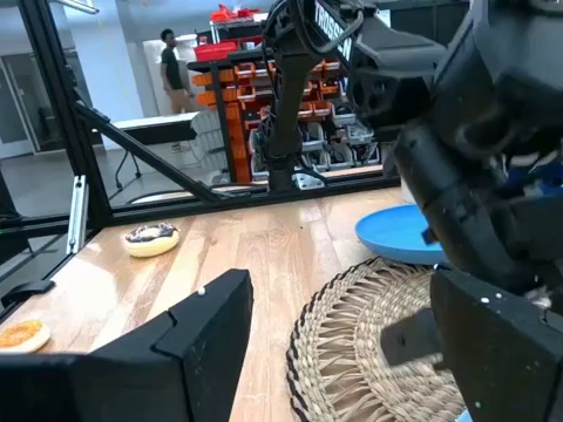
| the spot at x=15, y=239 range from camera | 31 in |
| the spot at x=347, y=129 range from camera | 92 in |
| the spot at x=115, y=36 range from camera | 186 in |
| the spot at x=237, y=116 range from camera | 102 in |
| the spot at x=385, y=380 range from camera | 11 in |
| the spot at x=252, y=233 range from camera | 25 in |
